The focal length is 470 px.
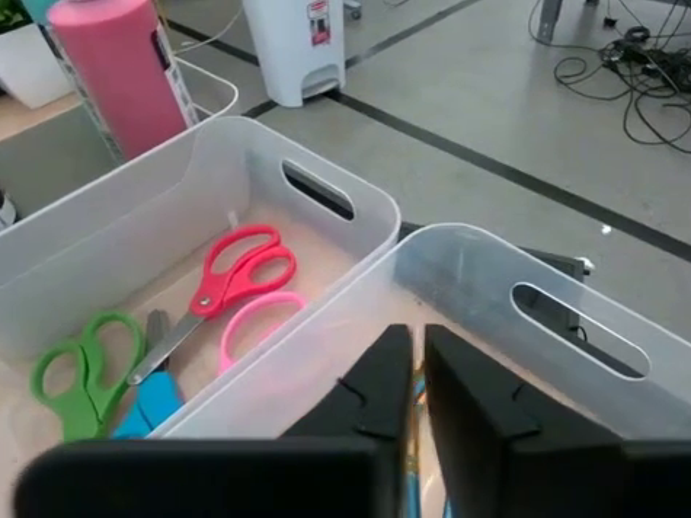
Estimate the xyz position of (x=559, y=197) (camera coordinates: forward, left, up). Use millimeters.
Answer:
(1550, -722, 208)

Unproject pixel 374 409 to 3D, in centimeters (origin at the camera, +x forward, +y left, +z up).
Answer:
(6.5, -0.4, -2.1)

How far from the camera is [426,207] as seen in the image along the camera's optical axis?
62.02 inches

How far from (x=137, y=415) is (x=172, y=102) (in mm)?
166

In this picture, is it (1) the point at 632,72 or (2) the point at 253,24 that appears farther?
(1) the point at 632,72

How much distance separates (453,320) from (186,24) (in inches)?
120.06

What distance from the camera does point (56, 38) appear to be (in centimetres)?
25.6

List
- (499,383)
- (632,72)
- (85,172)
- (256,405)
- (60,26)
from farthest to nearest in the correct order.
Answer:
(632,72) > (85,172) > (60,26) > (256,405) > (499,383)

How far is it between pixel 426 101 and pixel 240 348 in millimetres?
1957

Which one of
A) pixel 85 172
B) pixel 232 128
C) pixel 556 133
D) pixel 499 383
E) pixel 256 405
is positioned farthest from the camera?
pixel 556 133

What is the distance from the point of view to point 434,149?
179.1 cm

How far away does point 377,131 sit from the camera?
1898mm

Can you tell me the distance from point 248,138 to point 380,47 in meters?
2.378

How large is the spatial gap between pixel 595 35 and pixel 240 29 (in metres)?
1.906

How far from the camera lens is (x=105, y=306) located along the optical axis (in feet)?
0.880

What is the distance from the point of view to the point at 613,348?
0.585 feet

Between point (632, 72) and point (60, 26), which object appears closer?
point (60, 26)

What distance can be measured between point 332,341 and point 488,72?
226.0 cm

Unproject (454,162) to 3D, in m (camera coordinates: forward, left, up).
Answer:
(1.725, -0.405, 0.358)

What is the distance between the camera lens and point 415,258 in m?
0.201

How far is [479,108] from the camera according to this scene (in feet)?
6.406

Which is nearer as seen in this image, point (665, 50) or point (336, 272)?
point (336, 272)

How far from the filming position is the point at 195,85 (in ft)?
0.989
